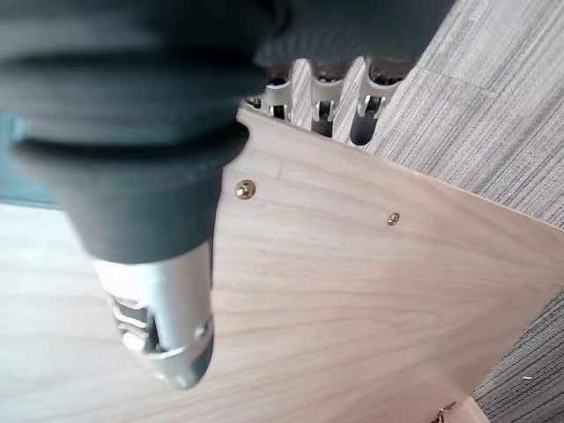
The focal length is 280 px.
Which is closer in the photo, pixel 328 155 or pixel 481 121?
pixel 328 155

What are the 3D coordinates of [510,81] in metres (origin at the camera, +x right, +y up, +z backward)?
(0.614, 0.364, -0.702)

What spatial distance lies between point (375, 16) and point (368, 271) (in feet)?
0.505

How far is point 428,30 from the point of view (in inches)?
2.76

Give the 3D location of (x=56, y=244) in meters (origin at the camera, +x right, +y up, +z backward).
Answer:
(-0.077, -0.007, -0.101)

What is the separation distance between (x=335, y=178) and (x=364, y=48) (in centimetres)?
7.2

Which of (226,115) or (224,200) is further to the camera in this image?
(224,200)

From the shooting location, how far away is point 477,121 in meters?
0.745

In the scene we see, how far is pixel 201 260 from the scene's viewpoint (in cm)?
7.4

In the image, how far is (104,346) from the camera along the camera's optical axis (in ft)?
0.430

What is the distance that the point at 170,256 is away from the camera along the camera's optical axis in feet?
0.216

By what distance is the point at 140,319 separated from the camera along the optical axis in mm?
72

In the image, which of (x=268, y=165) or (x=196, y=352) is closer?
(x=196, y=352)

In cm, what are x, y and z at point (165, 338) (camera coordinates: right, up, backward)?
(-2.9, -3.2, -7.7)

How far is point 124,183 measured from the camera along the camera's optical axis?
5.3cm

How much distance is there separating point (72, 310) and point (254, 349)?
10.3cm

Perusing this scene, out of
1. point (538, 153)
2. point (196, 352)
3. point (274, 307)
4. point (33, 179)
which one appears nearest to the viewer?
point (33, 179)

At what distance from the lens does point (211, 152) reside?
0.059 m

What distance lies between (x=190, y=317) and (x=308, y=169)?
0.272 feet

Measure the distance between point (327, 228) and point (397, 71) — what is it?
78 millimetres

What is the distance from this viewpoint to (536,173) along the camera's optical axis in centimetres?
65.1

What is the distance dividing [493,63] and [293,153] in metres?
0.935

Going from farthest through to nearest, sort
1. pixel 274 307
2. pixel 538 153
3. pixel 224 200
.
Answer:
1. pixel 538 153
2. pixel 274 307
3. pixel 224 200
